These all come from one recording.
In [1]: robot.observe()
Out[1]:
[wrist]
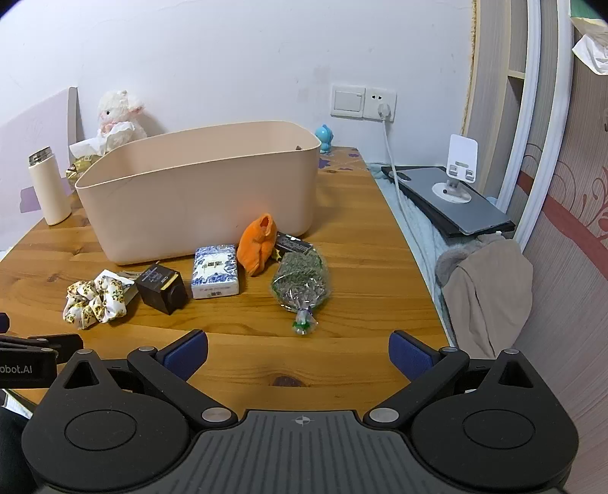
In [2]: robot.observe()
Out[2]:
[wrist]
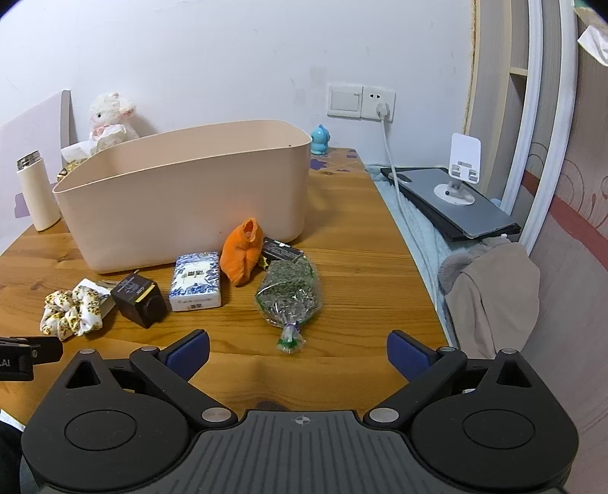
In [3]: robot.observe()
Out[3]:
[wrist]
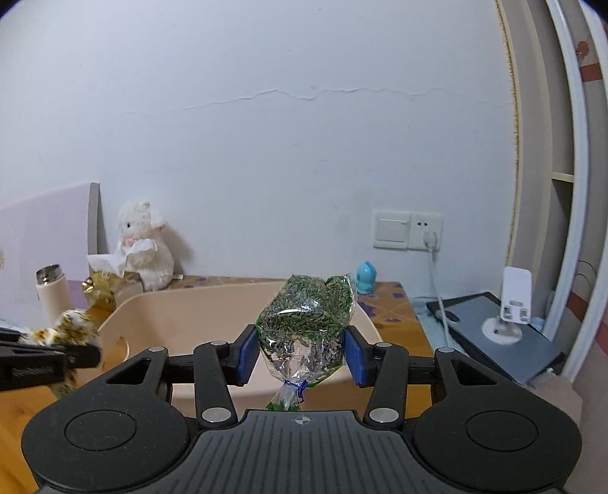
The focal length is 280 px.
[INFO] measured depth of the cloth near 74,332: 6.4 in.
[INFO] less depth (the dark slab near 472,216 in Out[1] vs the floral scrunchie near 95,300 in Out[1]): The floral scrunchie.
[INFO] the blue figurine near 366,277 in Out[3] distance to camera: 23.9 in.
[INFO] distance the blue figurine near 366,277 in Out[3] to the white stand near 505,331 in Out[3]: 13.4 in.
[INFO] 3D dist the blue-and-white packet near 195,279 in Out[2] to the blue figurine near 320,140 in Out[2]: 19.4 in.
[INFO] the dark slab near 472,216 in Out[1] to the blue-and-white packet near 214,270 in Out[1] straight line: 20.4 in.
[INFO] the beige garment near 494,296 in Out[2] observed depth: 15.7 in.
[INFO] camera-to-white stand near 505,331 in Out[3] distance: 19.1 in.
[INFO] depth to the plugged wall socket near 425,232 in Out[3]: 25.1 in.
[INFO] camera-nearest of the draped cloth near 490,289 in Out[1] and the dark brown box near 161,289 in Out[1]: The dark brown box.
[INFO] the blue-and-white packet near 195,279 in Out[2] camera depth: 9.6 in.
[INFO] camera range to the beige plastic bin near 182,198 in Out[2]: 9.4 in.
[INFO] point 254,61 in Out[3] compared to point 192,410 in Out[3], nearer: Point 192,410 in Out[3].
